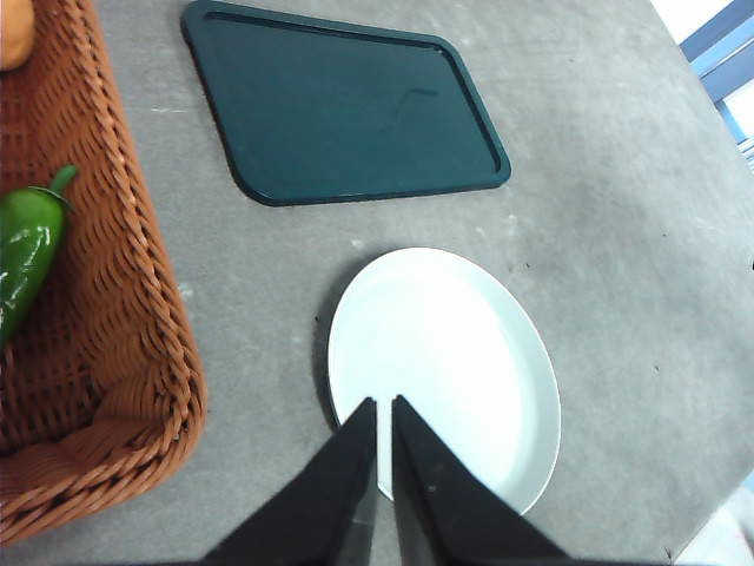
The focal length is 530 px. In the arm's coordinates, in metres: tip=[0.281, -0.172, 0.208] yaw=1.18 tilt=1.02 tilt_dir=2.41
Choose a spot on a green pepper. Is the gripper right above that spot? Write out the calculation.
Green pepper: pixel (32, 211)
Spot straight below the gripper: (206, 528)
Error right in the image ≈ -0.107 m
Error up in the image ≈ 0.110 m
Image right, in the arm's axes = (cos(yaw), sin(yaw)) = (cos(1.18), sin(1.18)) = (0.381, 0.925)
Image up, in the arm's axes = (-sin(yaw), cos(yaw)) = (-0.925, 0.381)
Move = error right · image right + error up · image up = -0.107 · (0.381, 0.925) + 0.110 · (-0.925, 0.381) = (-0.143, -0.057) m
New position = tip + move = (0.281, -0.172) + (-0.143, -0.057) = (0.138, -0.229) m
Distance to move = √((-0.143)² + (-0.057)²) = 0.154 m
Lined up (within 0.02 m)? 0.154 ≥ 0.02, so no
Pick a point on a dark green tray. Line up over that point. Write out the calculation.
Dark green tray: pixel (333, 111)
Spot straight below the gripper: (206, 528)
Error right in the image ≈ 0.037 m
Error up in the image ≈ 0.292 m
Image right, in the arm's axes = (cos(yaw), sin(yaw)) = (cos(1.18), sin(1.18)) = (0.381, 0.925)
Image up, in the arm's axes = (-sin(yaw), cos(yaw)) = (-0.925, 0.381)
Move = error right · image right + error up · image up = 0.037 · (0.381, 0.925) + 0.292 · (-0.925, 0.381) = (-0.256, 0.145) m
New position = tip + move = (0.281, -0.172) + (-0.256, 0.145) = (0.025, -0.027) m
Distance to move = √((-0.256)² + 0.145²) = 0.294 m
Lined up to begin with (within 0.02 m)? 0.294 ≥ 0.02, so no
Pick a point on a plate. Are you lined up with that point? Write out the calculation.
Plate: pixel (428, 330)
Spot straight below the gripper: (206, 528)
Error right in the image ≈ 0.125 m
Error up in the image ≈ 0.133 m
Image right, in the arm's axes = (cos(yaw), sin(yaw)) = (cos(1.18), sin(1.18)) = (0.381, 0.925)
Image up, in the arm's axes = (-sin(yaw), cos(yaw)) = (-0.925, 0.381)
Move = error right · image right + error up · image up = 0.125 · (0.381, 0.925) + 0.133 · (-0.925, 0.381) = (-0.075, 0.166) m
New position = tip + move = (0.281, -0.172) + (-0.075, 0.166) = (0.206, -0.006) m
Distance to move = √((-0.075)² + 0.166²) = 0.182 m
Lined up (within 0.02 m)? 0.182 ≥ 0.02, so no
